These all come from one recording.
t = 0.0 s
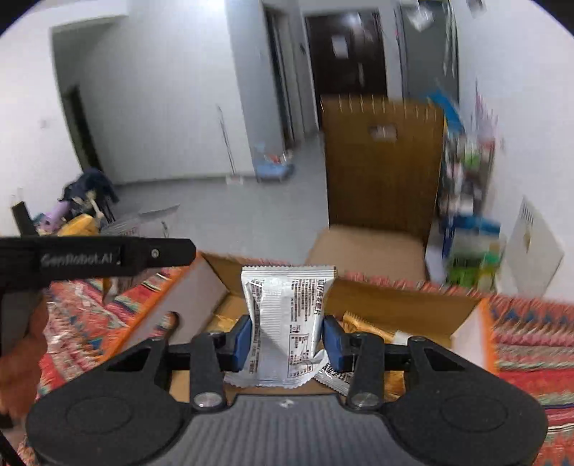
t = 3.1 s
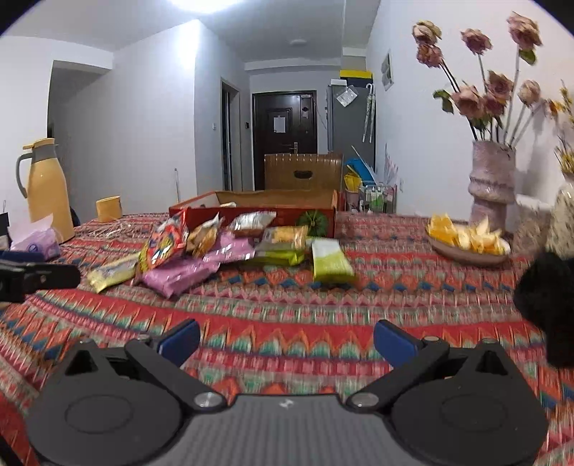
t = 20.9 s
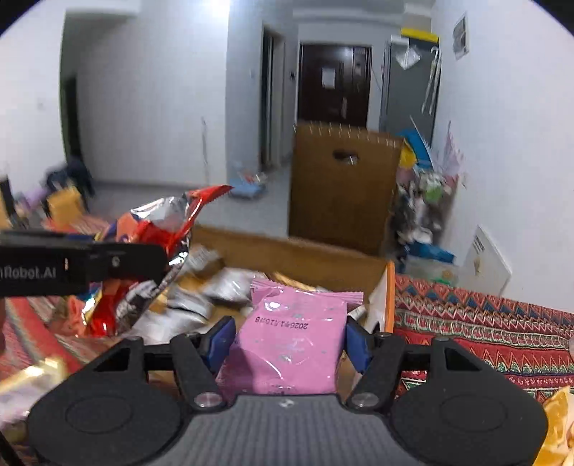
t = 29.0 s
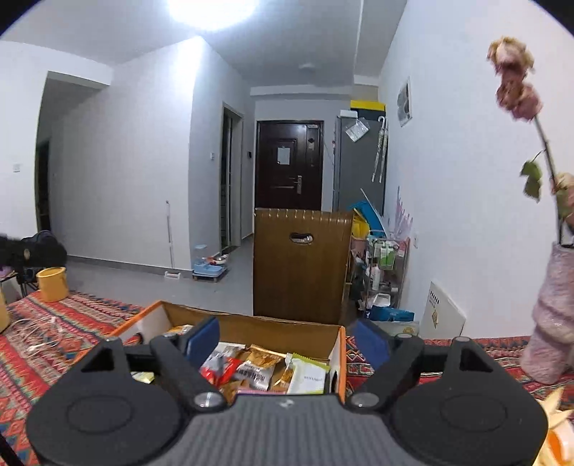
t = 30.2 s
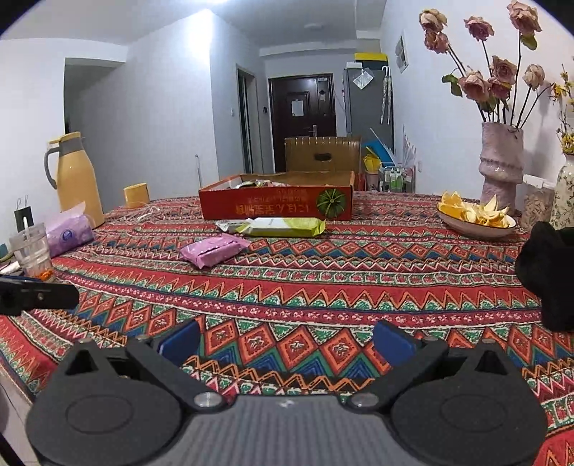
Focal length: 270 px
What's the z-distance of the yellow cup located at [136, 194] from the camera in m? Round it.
approx. 0.8 meters
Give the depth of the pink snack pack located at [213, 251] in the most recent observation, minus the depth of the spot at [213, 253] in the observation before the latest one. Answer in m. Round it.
-2.9 meters
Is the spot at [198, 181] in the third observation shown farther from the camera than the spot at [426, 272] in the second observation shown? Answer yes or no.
yes
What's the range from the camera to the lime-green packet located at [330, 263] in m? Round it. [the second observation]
approx. 0.3 meters
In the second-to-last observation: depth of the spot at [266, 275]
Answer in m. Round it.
approx. 1.1 meters
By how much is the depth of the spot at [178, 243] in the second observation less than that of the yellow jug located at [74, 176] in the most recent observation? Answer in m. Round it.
0.2 meters
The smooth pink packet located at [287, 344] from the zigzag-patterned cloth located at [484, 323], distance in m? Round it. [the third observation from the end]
approx. 0.4 meters
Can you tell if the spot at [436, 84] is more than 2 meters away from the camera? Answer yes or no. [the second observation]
no
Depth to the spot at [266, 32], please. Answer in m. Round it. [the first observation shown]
approx. 2.2 meters
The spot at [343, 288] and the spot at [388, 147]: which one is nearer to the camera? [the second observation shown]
the spot at [343, 288]
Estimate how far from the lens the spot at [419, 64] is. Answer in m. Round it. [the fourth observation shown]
approx. 1.3 meters
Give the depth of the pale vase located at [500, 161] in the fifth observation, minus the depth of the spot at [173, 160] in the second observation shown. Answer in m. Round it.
-2.2 meters
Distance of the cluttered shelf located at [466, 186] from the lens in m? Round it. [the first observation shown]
approx. 1.4 meters
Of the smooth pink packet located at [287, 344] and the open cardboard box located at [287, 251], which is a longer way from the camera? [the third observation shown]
the open cardboard box
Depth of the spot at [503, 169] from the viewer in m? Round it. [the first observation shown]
approx. 1.0 meters
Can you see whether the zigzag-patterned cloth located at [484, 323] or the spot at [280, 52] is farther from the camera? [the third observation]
the spot at [280, 52]
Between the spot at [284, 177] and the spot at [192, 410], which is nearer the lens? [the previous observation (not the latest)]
the spot at [192, 410]
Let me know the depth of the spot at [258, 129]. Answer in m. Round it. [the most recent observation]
approx. 4.1 meters
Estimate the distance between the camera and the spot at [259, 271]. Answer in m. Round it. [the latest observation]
approx. 0.3 meters
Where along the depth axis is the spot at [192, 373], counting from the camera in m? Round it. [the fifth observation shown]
approx. 0.2 meters
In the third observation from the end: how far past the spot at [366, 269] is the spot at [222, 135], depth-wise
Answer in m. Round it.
approx. 2.1 meters
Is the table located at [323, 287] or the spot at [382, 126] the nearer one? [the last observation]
the table located at [323, 287]
